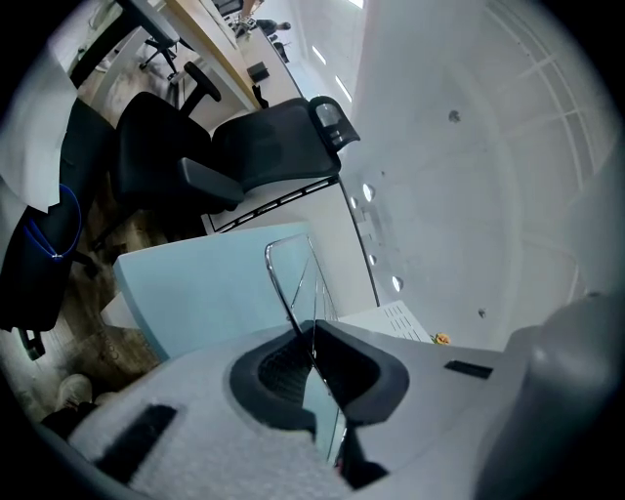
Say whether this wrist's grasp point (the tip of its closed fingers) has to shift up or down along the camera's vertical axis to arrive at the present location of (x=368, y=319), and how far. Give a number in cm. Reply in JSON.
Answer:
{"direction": "down", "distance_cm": 18.4}

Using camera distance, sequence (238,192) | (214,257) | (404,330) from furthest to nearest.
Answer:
(238,192), (404,330), (214,257)

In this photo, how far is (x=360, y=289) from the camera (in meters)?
0.856

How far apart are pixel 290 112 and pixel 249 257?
31.37 inches

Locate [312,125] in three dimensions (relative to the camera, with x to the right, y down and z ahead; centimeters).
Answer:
(0.5, -59.8, 59.2)

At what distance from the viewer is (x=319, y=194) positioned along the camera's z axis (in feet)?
2.574

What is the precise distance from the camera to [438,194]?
8.034ft

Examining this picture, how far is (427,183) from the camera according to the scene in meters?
2.617

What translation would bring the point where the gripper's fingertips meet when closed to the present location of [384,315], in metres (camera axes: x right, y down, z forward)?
(0.230, 0.168, 0.315)

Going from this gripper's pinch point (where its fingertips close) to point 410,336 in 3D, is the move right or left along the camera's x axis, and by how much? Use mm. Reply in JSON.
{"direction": "right", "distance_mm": 250}

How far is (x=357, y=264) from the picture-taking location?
2.729 ft

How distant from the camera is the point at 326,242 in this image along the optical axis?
82.8 cm

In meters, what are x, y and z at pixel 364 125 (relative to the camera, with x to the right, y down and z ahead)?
(1.197, -2.745, 2.605)

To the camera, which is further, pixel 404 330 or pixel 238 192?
pixel 238 192

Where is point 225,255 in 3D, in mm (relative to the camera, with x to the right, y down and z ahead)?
(-93, 8, 146)

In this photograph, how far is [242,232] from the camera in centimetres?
18.9

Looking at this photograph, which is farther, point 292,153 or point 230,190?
point 292,153

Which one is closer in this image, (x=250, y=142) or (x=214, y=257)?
(x=214, y=257)

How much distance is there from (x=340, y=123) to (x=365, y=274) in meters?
0.823

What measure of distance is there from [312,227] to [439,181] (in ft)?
10.614

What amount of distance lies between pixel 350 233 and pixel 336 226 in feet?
0.291

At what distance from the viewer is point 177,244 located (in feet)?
0.305

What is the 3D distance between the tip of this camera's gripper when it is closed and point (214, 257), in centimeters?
11.4

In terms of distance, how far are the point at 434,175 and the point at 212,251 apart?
376.9 cm

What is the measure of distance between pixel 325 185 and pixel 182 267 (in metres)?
0.789

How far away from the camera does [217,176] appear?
328 mm

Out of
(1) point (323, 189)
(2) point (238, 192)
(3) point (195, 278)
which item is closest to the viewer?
(3) point (195, 278)
